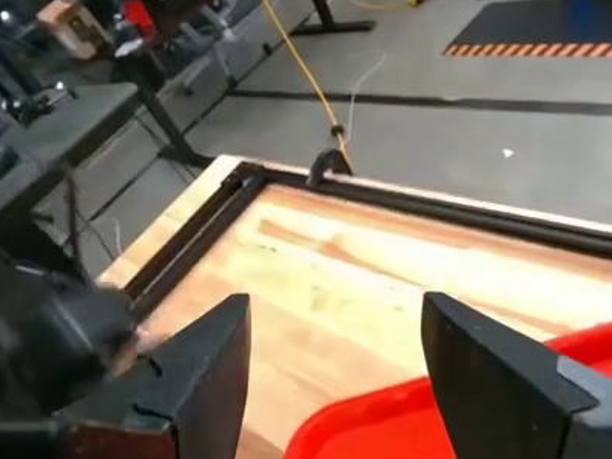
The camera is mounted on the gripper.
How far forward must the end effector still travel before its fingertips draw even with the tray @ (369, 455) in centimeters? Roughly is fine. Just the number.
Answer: 25
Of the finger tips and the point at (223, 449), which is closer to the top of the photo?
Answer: The finger tips
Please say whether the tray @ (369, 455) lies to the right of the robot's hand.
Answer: Yes
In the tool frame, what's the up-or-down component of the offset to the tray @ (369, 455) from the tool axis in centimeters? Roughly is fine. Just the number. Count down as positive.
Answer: 30
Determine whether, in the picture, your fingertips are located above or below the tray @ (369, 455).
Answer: Above
